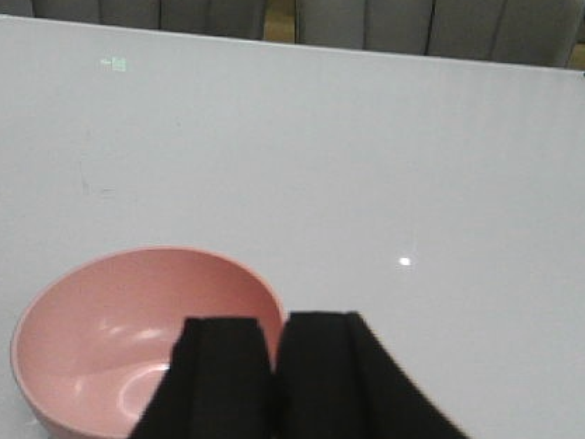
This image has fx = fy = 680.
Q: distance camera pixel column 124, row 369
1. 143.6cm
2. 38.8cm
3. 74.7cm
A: 2
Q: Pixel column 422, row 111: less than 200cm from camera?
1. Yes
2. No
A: 1
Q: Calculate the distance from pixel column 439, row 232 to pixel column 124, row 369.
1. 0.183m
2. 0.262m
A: 2
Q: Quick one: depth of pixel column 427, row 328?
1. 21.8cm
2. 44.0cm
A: 2
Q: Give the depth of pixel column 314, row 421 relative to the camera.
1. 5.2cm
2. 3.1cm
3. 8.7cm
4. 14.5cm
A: 3
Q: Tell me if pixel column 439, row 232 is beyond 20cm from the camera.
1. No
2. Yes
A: 2
